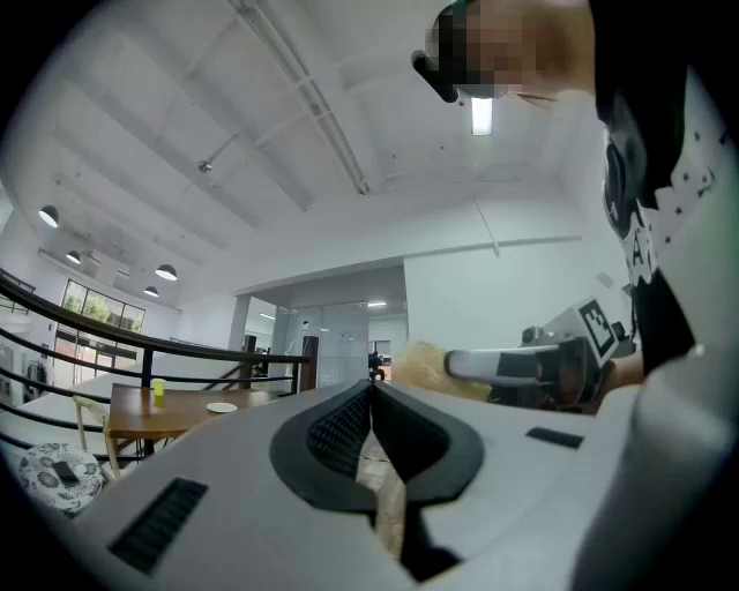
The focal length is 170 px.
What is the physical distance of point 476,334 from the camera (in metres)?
1.52

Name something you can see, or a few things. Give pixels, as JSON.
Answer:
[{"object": "plate", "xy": [219, 408]}]

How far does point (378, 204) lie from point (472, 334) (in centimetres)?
212.2

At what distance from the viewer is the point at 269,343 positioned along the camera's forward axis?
4.30m

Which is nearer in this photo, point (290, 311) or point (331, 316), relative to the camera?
point (331, 316)

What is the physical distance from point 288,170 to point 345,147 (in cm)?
117.2

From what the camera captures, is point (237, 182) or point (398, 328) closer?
point (237, 182)

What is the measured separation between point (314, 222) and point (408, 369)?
309.9cm

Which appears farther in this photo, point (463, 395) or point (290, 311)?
point (290, 311)

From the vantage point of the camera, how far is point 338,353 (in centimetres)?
402.7

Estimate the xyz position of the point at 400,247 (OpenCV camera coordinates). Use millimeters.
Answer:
(384, -574, 2051)

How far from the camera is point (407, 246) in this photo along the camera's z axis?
202.6 centimetres

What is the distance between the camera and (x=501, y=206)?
1.76 metres

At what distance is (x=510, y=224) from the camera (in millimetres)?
1652

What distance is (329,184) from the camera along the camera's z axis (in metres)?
2.63

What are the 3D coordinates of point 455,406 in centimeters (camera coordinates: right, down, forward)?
(4.1, 5.3, 6.9)

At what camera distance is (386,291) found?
13.053 ft

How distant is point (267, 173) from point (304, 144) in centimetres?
73.1
